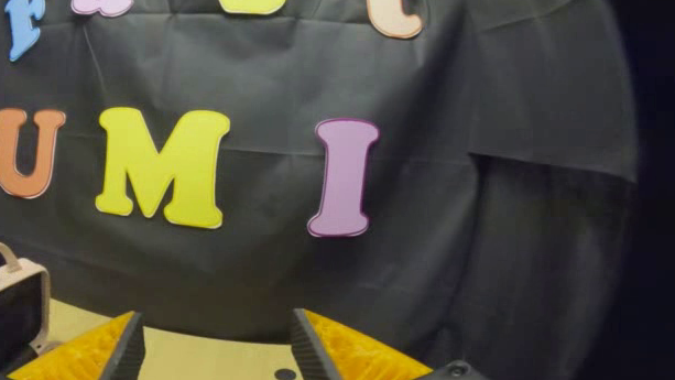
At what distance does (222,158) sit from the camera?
0.801 metres

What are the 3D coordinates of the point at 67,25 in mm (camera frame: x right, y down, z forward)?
(-765, -595, 769)

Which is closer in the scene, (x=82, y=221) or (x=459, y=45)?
(x=82, y=221)

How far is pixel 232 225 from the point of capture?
0.811 m

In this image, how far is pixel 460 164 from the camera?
0.966 m

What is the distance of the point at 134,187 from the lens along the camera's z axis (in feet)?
2.571

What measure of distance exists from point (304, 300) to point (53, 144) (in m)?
0.847

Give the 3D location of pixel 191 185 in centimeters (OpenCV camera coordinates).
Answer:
(-33.9, -1.3, 79.5)

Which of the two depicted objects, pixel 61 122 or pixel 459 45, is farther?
pixel 459 45

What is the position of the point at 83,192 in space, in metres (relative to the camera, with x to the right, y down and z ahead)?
(-0.658, 0.006, 0.779)

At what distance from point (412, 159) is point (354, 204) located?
0.217 meters

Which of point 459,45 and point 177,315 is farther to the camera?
point 459,45

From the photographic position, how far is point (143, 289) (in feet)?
2.655

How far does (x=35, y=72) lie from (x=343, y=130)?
94.4cm

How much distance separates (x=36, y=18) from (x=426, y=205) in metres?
1.363

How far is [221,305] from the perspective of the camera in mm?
834

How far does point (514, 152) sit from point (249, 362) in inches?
35.86

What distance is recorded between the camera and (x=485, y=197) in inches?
39.23

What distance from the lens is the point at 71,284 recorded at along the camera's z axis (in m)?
0.803

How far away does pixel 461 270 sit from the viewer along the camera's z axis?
3.243ft

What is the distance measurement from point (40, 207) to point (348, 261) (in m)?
0.889
